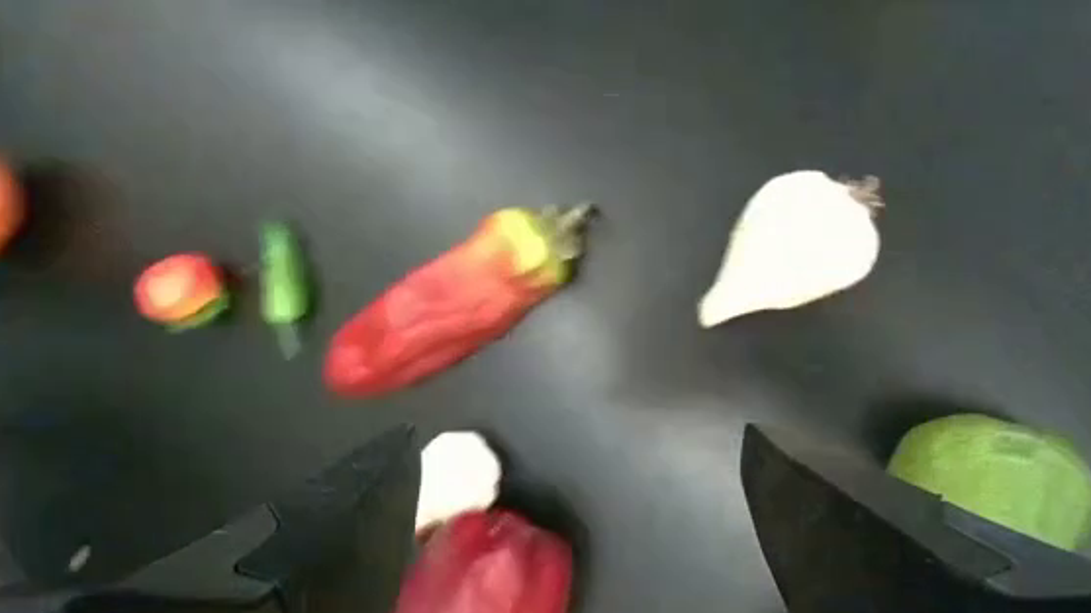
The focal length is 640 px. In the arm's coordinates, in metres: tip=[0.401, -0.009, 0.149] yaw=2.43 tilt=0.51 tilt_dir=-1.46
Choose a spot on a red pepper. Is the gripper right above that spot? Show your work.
Red pepper: at (465, 296)
Where the gripper would land: (713, 390)
Offset right in the image ≈ -0.088 m
Offset up in the image ≈ 0.036 m
Image right, in the arm's axes = (cos(yaw), sin(yaw)) = (cos(2.43), sin(2.43)) = (-0.757, 0.653)
Image up, in the arm's axes = (-sin(yaw), cos(yaw)) = (-0.653, -0.757)
Move = offset right × image right + offset up × image up = -0.088 × (-0.757, 0.653) + 0.036 × (-0.653, -0.757) = (0.043, -0.085) m
Goal = tip + move = (0.401, -0.009) + (0.043, -0.085) = (0.444, -0.094) m
Distance to move = √(0.043² + (-0.085)²) = 0.095 m
Lined up (within 0.02 m)? 0.095 ≥ 0.02, so no
